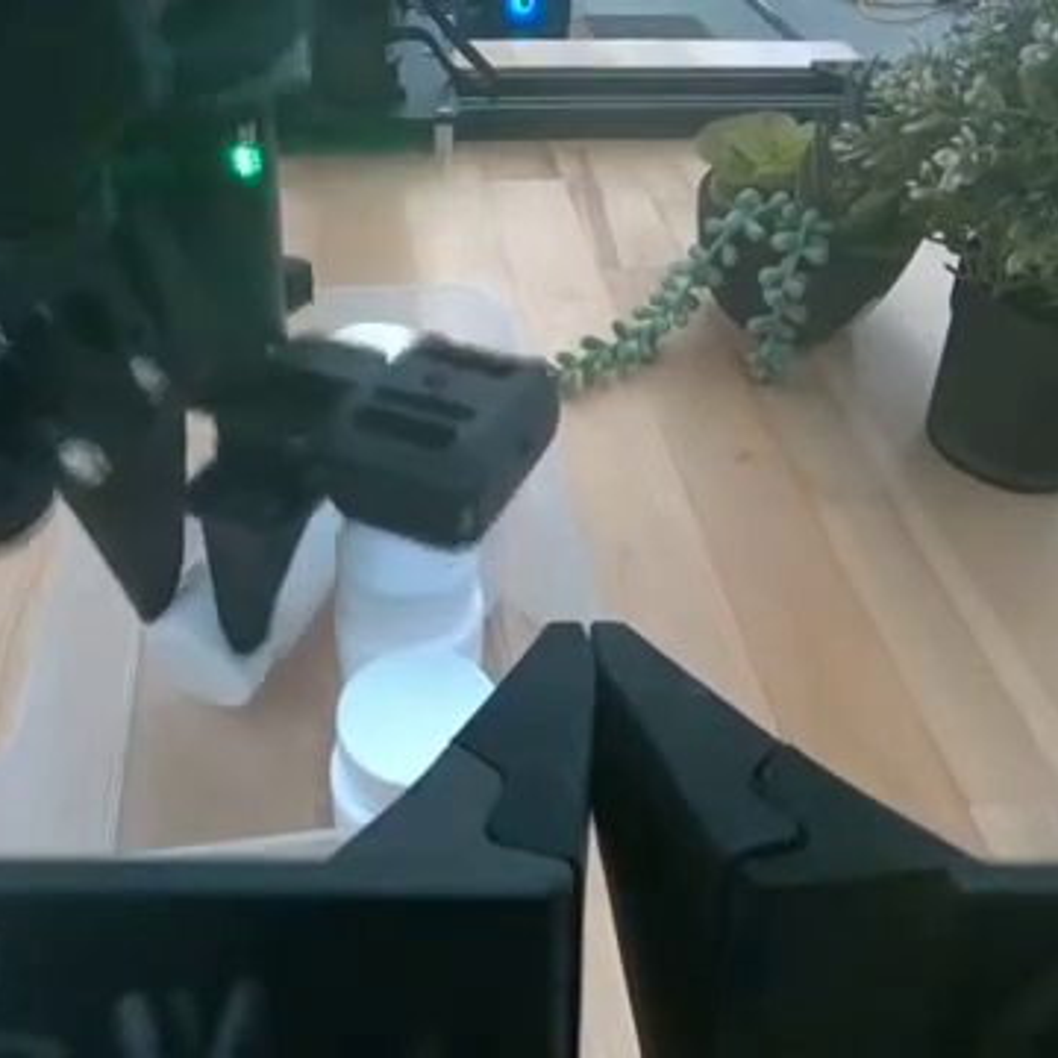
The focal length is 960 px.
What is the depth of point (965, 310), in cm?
36.0
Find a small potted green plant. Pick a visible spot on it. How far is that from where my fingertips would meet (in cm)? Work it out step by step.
Where the fingertips would meet: pixel (591, 691), depth ≈ 10.9 cm
Small potted green plant: pixel (803, 248), depth ≈ 39.2 cm
Ahead = object depth - fingertip depth = 39.2 - 10.9 = 28.3 cm
Right of the fingertips ≈ 11.5 cm
Down from the fingertips ≈ -13.4 cm
Distance = √(ahead² + right² + down²) = √(28.3² + 11.5² + (-13.4)²) = 33.4 cm
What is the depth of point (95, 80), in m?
0.10
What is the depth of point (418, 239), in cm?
51.0
